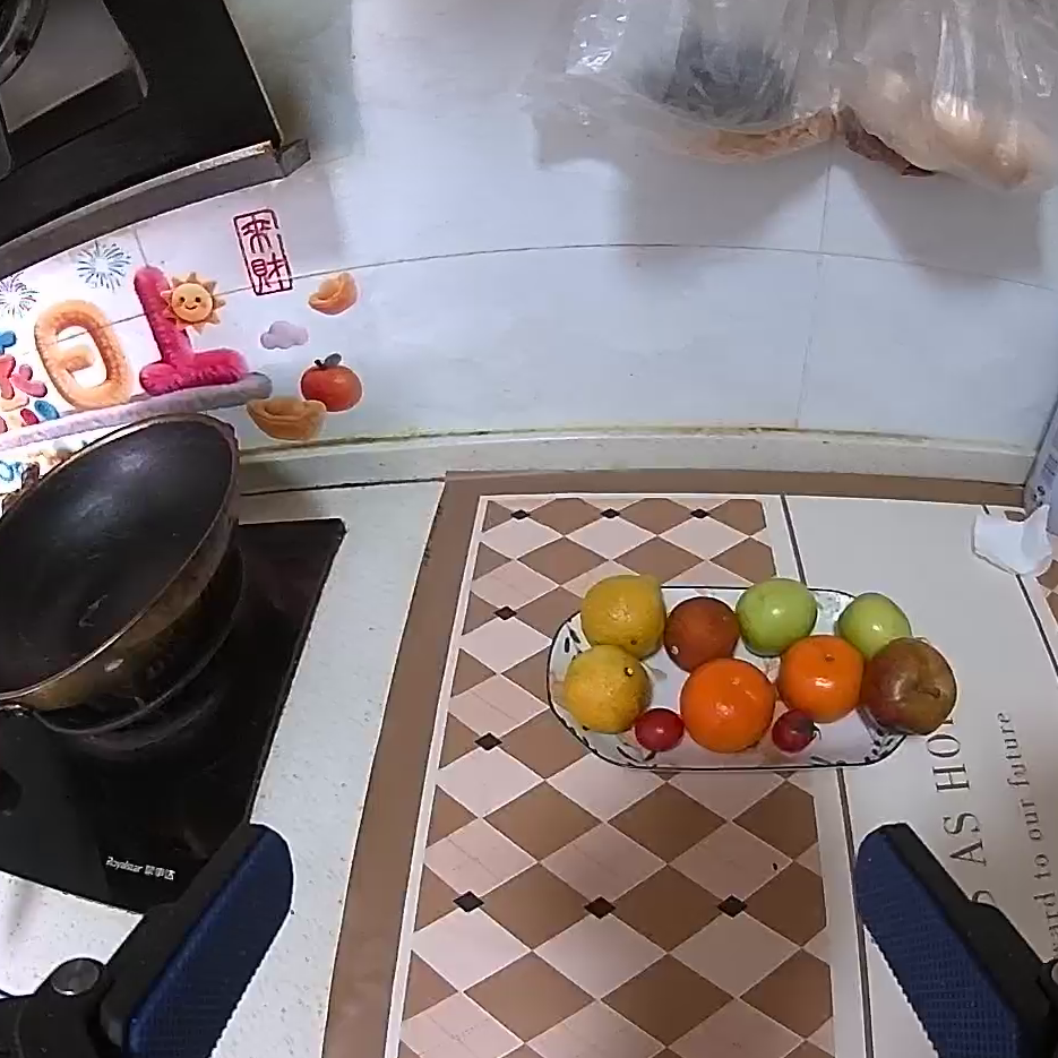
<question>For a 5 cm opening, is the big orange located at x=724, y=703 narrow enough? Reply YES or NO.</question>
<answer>NO.</answer>
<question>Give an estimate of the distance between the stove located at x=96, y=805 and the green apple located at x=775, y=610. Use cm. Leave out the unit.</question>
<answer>56.7</answer>
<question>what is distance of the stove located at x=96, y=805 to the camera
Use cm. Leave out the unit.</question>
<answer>46.8</answer>
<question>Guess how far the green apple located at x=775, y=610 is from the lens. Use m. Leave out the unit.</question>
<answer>0.486</answer>
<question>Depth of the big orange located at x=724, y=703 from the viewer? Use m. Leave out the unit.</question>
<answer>0.446</answer>
